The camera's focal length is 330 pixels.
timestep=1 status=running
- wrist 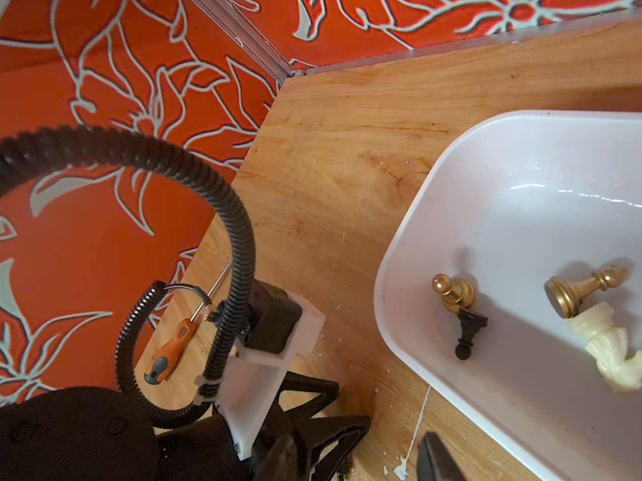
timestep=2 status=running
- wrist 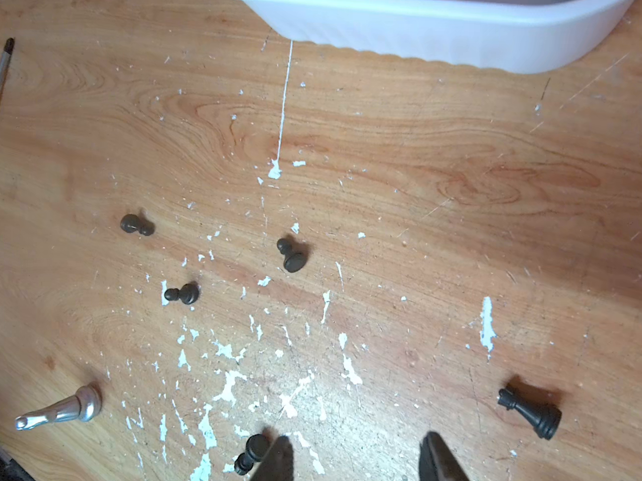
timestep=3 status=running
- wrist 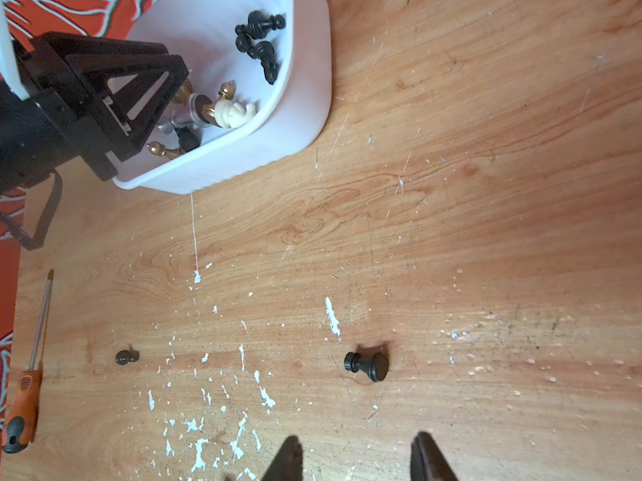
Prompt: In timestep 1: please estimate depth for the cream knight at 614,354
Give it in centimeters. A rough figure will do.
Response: 18 centimetres

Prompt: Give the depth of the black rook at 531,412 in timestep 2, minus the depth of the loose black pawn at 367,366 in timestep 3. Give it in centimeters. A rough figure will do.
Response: -4 centimetres

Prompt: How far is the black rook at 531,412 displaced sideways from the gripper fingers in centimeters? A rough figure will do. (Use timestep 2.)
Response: 9 centimetres right

